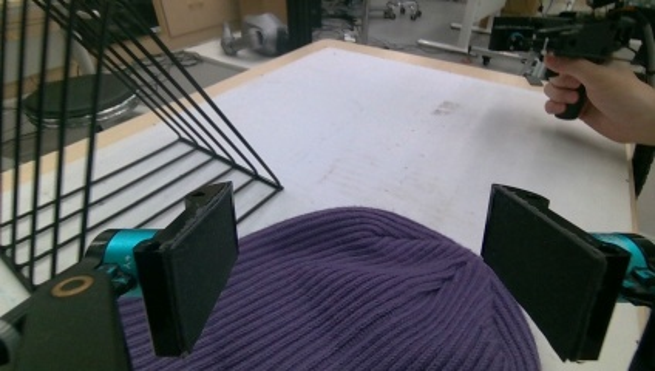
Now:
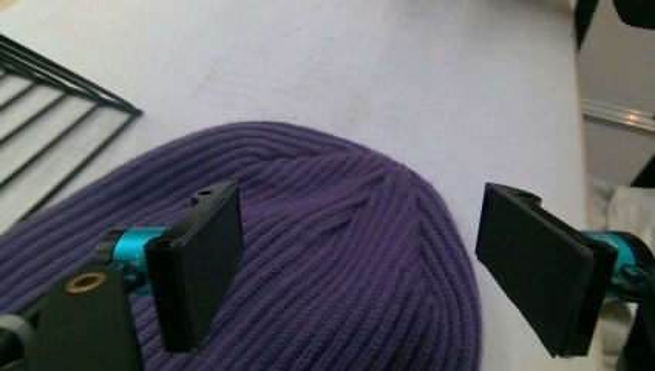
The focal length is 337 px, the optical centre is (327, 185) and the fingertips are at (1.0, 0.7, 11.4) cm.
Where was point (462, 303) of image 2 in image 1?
[527, 364]
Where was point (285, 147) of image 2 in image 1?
[392, 229]
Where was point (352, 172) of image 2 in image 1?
[442, 255]
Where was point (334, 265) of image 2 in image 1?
[429, 316]
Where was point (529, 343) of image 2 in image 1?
out of view
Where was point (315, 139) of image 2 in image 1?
[415, 228]
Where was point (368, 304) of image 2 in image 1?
[455, 345]
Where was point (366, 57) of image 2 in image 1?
[450, 174]
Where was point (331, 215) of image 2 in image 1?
[426, 282]
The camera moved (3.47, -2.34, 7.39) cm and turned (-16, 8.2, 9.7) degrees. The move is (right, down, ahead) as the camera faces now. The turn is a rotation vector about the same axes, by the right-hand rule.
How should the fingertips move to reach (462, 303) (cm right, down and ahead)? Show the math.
In image 1: (527, 364)
Lens distortion: small
Corrected for the turn = (527, 364) rotated by (16, -8.2, -9.7) degrees = (469, 223)
Disparity in y = 223 - 303 = -80 px
Pixels from centre = 223 - 185 = 38 px
Depth = (focal length · move down - pixels from centre · move ahead) / disparity = (337 · (-2.34) - 38 · 7.39) / (-80) = (-788.58 - 280.82) / (-80) = -1069.4 / (-80) = 13.4 cm
Right of the camera = (x - centre x) · depth / focal length = (462 - 327) · 13.4 / 337 = 5.4 cm
Down from the camera = (y - centre y) · depth / focal length = (303 - 185) · 13.4 / 337 = 4.7 cm
Offset = (right, down, depth) - fingertips = (5.4, 4.7, 13.4) - (1.0, 0.7, 11.4) = (4.4, 4.0, 2.0) cm
Is that point where the fingertips would close? no
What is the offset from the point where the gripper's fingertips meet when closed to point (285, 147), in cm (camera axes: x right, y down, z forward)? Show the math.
In image 1: (392, 229)
Lens distortion: small
Corrected for the turn = (392, 229) rotated by (16, -8.2, -9.7) degrees = (342, 127)
Disparity in x = 342 - 285 = 57 px
Pixels from centre = 342 - 327 = 15 px
Depth = (focal length · move right - pixels from centre · move ahead) / disparity = (337 · 3.47 - 15 · 7.39) / 57 = (1169.39 - 110.85) / 57 = 1058.54 / 57 = 18.6 cm
Right of the camera = (x - centre x) · depth / focal length = (285 - 327) · 18.6 / 337 = -2.3 cm
Down from the camera = (y - centre y) · depth / focal length = (147 - 185) · 18.6 / 337 = -2.1 cm
Offset = (right, down, depth) - fingertips = (-2.3, -2.1, 18.6) - (1.0, 0.7, 11.4) = (-3.3, -2.8, 7.2) cm
Is that point where the fingertips would close? no
